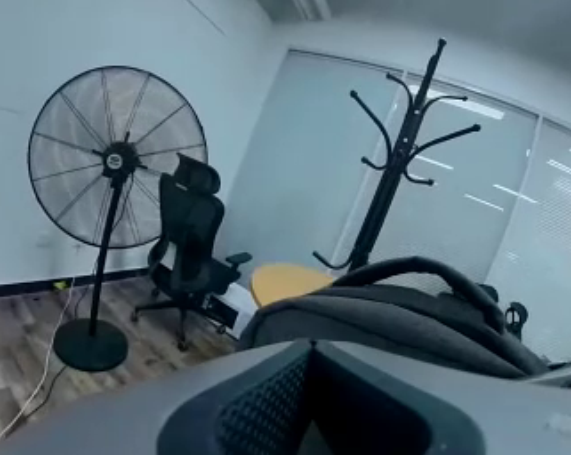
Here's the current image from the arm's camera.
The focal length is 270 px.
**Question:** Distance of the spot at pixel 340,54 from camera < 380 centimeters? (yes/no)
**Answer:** Yes

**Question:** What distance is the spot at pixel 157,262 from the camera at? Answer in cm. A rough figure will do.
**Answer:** ~159 centimeters

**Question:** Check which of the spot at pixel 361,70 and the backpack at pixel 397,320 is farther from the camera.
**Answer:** The spot at pixel 361,70

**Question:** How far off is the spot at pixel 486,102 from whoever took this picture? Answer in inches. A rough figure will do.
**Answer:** ~61 inches

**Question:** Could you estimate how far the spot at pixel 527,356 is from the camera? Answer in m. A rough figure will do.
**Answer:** ~0.13 meters

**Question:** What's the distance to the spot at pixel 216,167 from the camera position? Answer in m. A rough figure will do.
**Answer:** ~2.28 meters

